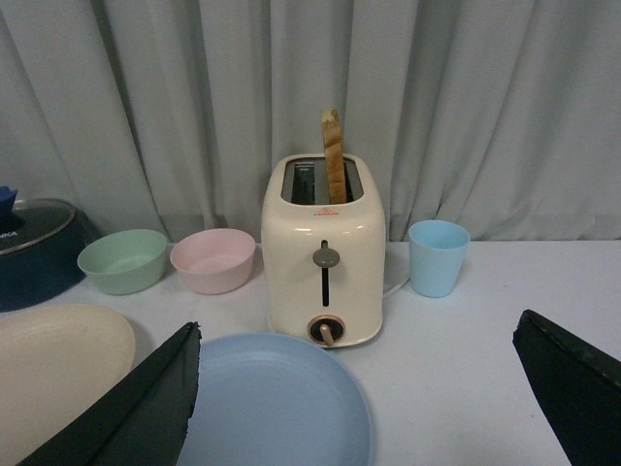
point (277, 62) compared to the light blue plate at (273, 402), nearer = light blue plate at (273, 402)
point (32, 445) compared to point (506, 82), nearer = point (32, 445)
point (361, 408) compared to point (161, 173), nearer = point (361, 408)
depth at point (586, 235) (millimeters) = 620
point (361, 408) distance from the light blue plate at (273, 402) (millimeters) = 88
point (227, 190) depth from viewpoint (millimeters) = 564
